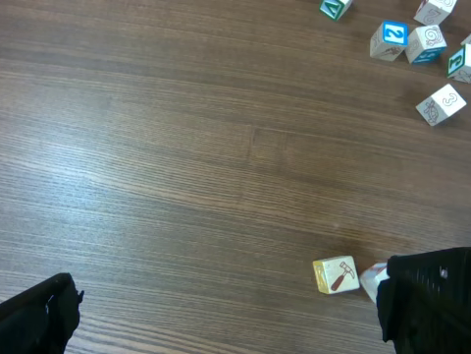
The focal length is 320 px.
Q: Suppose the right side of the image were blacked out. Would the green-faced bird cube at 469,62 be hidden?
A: Yes.
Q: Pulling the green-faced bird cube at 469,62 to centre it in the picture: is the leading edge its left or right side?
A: Left.
